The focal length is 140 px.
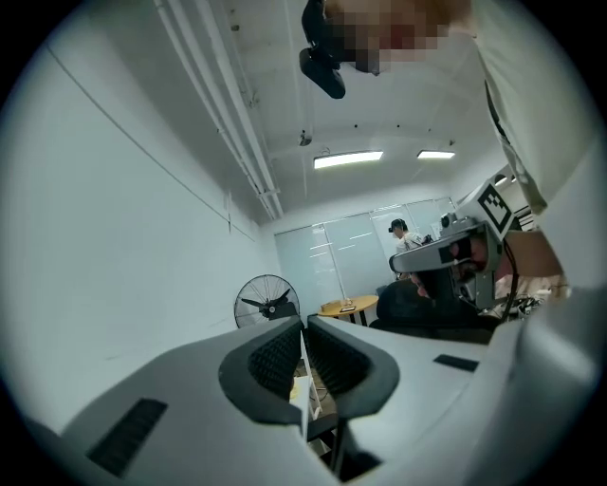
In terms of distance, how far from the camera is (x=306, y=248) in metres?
3.088

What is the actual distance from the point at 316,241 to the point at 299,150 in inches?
75.23

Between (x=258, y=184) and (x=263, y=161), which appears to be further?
(x=258, y=184)

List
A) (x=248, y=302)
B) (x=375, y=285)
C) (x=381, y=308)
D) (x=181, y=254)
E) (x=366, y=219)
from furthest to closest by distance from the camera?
(x=366, y=219) > (x=375, y=285) > (x=248, y=302) > (x=181, y=254) > (x=381, y=308)

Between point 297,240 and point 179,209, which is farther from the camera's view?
point 297,240

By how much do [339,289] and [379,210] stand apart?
2.145 meters

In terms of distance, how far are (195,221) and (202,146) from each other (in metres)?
1.058

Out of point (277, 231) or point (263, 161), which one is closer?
point (263, 161)

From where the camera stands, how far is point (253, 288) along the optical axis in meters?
1.529

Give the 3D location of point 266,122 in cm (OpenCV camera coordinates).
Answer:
(-66.4, -218.1, 205.9)

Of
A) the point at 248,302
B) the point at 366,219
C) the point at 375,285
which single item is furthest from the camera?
the point at 366,219

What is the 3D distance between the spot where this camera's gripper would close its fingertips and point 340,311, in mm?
2069

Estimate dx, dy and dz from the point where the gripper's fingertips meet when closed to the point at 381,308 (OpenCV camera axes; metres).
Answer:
(0.309, 0.208, 0.408)

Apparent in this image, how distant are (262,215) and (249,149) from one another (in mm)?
1867

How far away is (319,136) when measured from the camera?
8.032 ft

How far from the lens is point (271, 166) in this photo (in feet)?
8.013

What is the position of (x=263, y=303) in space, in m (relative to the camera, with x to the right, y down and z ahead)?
(-0.476, 0.675, 1.562)

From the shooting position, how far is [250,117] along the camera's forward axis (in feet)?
4.683

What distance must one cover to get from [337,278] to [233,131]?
291.6 cm

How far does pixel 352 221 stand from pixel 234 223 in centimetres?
245.8

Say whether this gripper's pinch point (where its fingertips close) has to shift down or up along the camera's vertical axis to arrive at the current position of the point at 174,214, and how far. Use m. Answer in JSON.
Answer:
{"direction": "up", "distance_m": 0.270}

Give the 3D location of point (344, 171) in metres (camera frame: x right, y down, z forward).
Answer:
(1.046, -1.912, 3.401)

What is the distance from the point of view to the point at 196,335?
2.421ft

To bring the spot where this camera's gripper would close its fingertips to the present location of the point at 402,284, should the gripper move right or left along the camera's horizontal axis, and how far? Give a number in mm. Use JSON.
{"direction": "right", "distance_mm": 387}

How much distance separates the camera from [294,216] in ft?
10.678

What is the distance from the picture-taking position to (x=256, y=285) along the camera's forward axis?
156.2cm

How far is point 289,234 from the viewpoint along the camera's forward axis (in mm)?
3177
